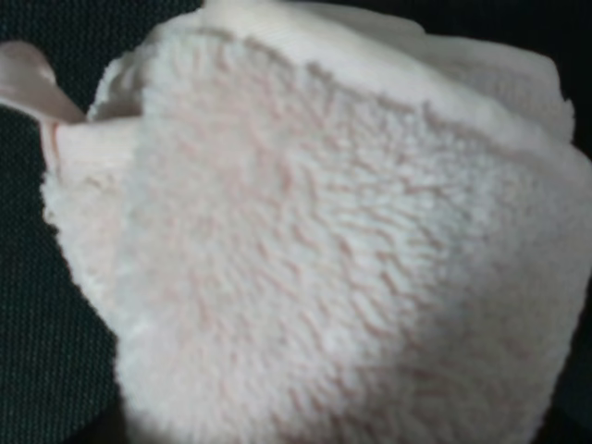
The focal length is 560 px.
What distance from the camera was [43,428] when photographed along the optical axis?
168mm

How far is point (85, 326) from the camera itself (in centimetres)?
16.2

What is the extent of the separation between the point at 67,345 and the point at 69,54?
0.081 meters

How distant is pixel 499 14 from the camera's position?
0.137m

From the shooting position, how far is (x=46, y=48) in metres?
0.145

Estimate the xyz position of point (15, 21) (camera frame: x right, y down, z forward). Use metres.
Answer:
(-0.071, -0.050, 0.144)

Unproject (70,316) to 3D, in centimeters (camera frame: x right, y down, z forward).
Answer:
(-6.4, 2.8, 16.2)

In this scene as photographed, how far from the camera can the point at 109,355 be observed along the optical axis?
164 millimetres

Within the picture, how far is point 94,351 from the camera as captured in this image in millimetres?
164

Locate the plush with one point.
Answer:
[315, 240]

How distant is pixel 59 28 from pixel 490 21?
10.7 centimetres

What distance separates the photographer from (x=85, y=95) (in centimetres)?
14.8

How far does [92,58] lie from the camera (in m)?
0.147

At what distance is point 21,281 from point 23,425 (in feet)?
0.145
